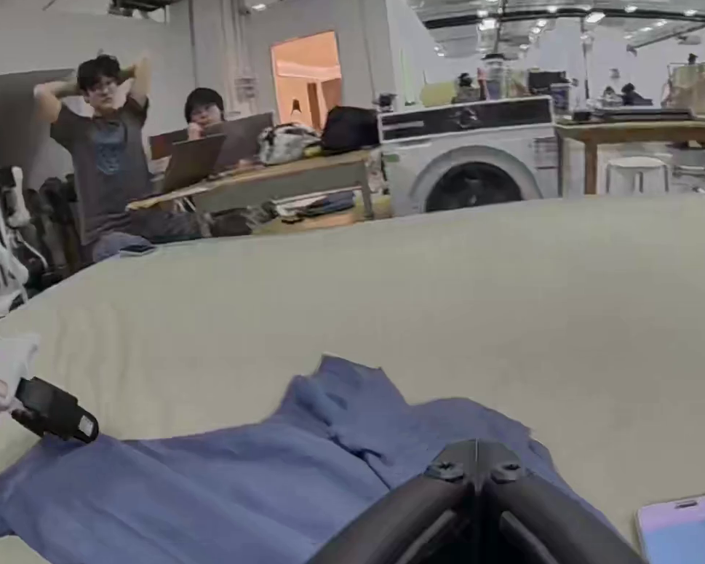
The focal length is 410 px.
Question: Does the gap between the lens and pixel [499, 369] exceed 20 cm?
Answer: Yep

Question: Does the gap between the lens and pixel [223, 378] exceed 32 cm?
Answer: Yep

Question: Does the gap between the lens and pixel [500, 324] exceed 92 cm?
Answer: Nope

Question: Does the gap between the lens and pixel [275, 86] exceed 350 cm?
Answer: Yep

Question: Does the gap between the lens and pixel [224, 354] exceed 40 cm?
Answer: Yep

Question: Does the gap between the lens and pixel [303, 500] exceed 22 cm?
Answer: Yep

